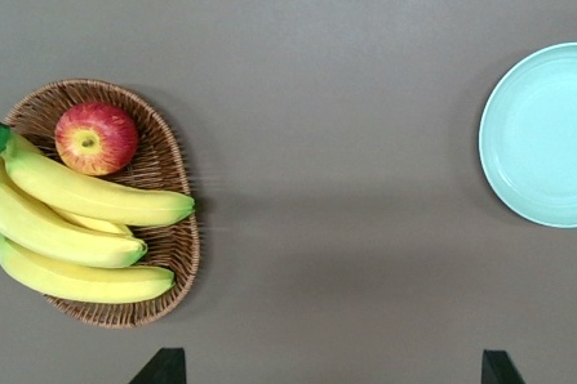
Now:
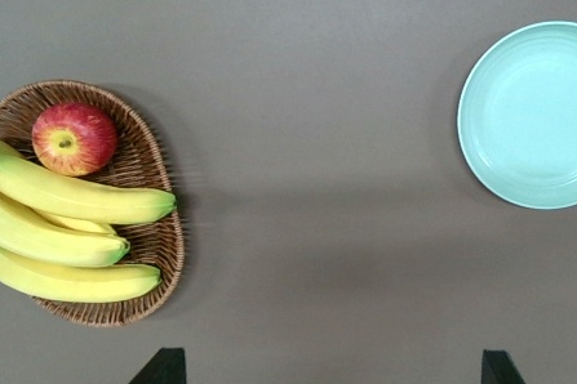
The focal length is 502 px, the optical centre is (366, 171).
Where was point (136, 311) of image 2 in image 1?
[147, 313]
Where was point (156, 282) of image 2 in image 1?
[170, 285]
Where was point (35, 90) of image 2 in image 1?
[59, 88]
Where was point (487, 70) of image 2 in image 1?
[510, 87]
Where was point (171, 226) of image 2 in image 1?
[187, 229]
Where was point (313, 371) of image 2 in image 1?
[321, 380]
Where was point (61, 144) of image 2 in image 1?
[84, 144]
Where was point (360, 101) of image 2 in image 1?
[383, 112]
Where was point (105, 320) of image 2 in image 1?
[116, 321]
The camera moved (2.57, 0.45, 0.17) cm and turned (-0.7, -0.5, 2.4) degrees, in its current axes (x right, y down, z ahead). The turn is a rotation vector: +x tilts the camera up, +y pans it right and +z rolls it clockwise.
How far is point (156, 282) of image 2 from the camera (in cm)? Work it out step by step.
In image 1: (170, 285)
Lens distortion: small
Without the rotation = (170, 285) rotated by (0.7, 0.5, -2.4) degrees = (180, 286)
Parallax in x = 180 − 156 = 24 px
Pixels from centre = 180 − 366 = -186 px
Depth = (focal length × move right − pixels from centre × move ahead) / parallax = (502 × 2.57 − (-186) × 0.17) / 24 = (1290.14 − (-31.62)) / 24 = 1321.76 / 24 = 55.1 cm
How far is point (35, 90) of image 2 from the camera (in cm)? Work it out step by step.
In image 1: (59, 88)
Lens distortion: small
Without the rotation = (59, 88) rotated by (0.7, 0.5, -2.4) degrees = (61, 95)
Parallax in x = 61 − 35 = 26 px
Pixels from centre = 61 − 366 = -305 px
Depth = (focal length × move right − pixels from centre × move ahead) / parallax = (502 × 2.57 − (-305) × 0.17) / 26 = (1290.14 − (-51.85)) / 26 = 1341.99 / 26 = 51.6 cm
